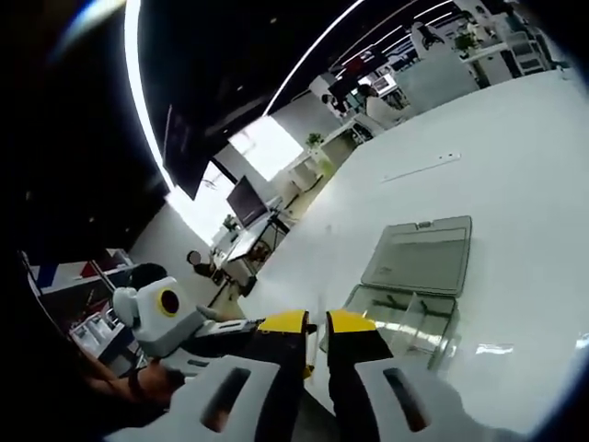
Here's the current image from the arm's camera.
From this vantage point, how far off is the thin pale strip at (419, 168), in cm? 47.5
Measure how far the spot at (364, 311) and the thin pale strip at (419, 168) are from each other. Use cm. 42.0
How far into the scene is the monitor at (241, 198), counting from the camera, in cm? 101.9
